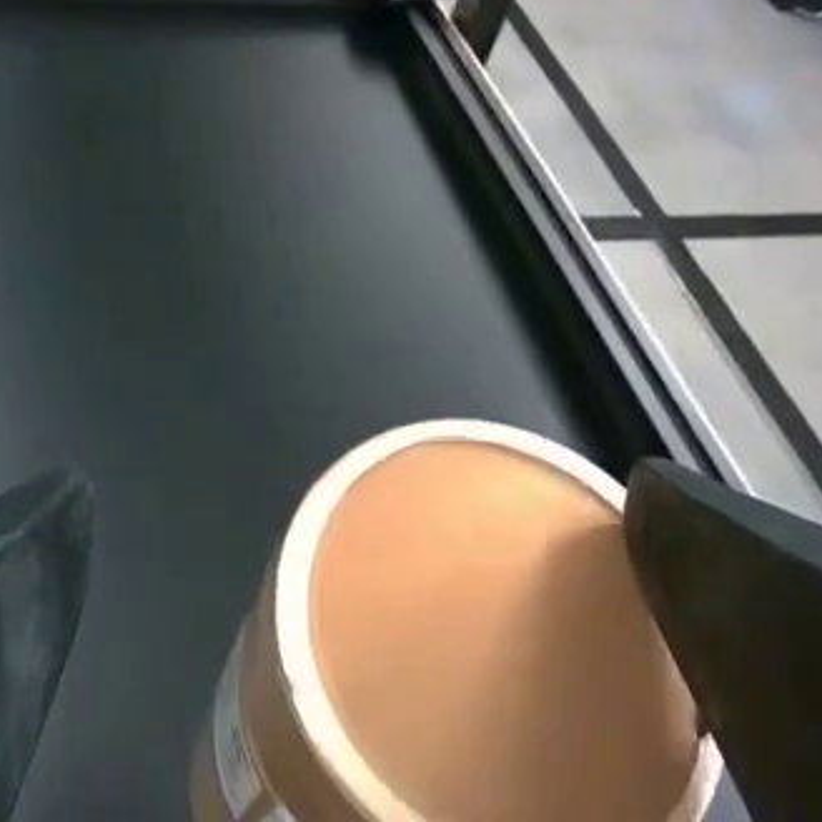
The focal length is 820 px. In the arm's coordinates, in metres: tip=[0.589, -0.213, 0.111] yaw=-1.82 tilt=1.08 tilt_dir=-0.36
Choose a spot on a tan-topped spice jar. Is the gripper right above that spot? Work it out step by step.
Tan-topped spice jar: at (479, 610)
Where the gripper would land: (378, 503)
Offset right in the picture ≈ 0.012 m
Offset up in the picture ≈ -0.015 m
Picture right, in the arm's axes = (cos(yaw), sin(yaw)) = (cos(-1.82), sin(-1.82)) = (-0.247, -0.969)
Picture up, in the arm's axes = (-sin(yaw), cos(yaw)) = (0.969, -0.247)
Move = offset right * picture right + offset up * picture up = 0.012 * (-0.247, -0.969) + (-0.015) * (0.969, -0.247) = (-0.017, -0.008) m
Goal = tip + move = (0.589, -0.213) + (-0.017, -0.008) = (0.572, -0.221) m
Distance to move = sqrt((-0.017)^2 + (-0.008)^2) = 0.019 m
Lined up (within 0.02 m)? 0.019 < 0.02, so yes
